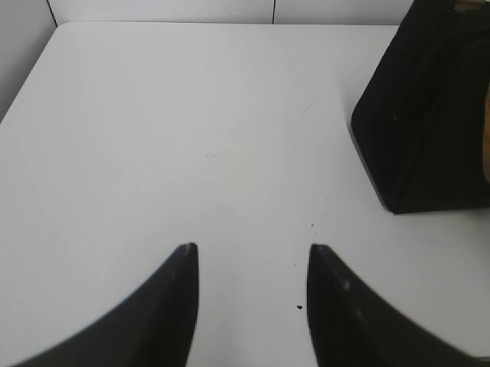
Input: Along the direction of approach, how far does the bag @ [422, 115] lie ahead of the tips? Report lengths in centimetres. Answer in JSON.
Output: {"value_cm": 23.5}
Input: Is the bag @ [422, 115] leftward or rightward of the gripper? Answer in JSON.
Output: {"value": "right"}
